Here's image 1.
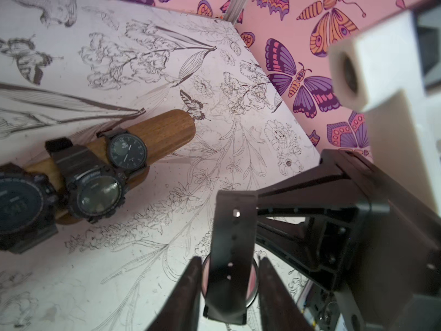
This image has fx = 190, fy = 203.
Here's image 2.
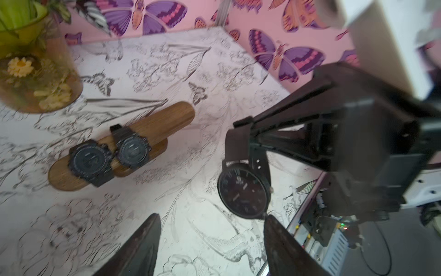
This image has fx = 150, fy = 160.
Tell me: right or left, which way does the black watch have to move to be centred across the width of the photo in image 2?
Right
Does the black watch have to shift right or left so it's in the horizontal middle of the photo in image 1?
Right
